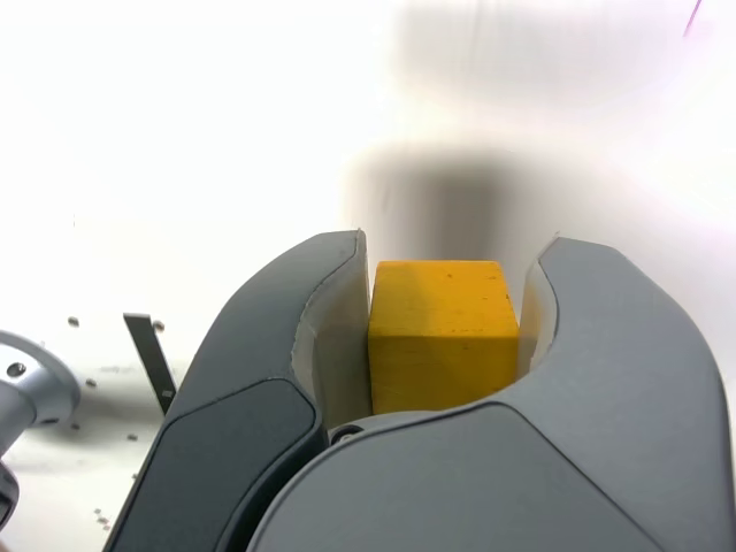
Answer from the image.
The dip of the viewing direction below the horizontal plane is 55°.
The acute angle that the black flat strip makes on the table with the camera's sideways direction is 89°.
